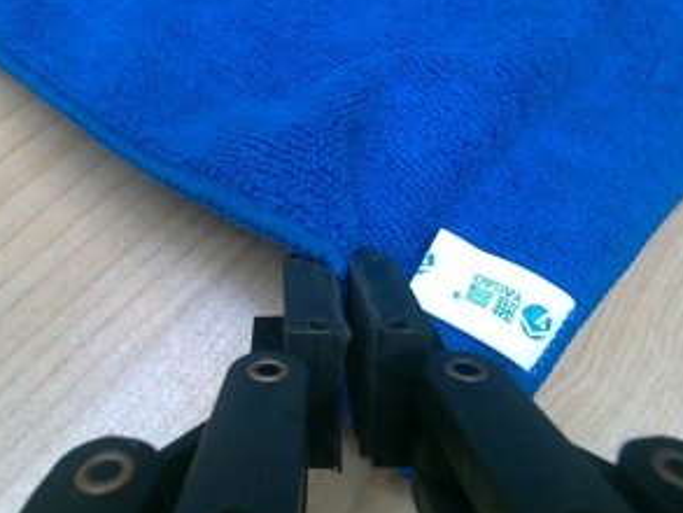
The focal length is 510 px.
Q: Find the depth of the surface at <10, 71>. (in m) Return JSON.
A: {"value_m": 0.128}
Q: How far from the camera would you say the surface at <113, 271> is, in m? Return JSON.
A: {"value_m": 0.117}
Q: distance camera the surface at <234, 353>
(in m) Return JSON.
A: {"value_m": 0.114}
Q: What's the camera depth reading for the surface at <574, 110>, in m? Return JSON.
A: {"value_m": 0.143}
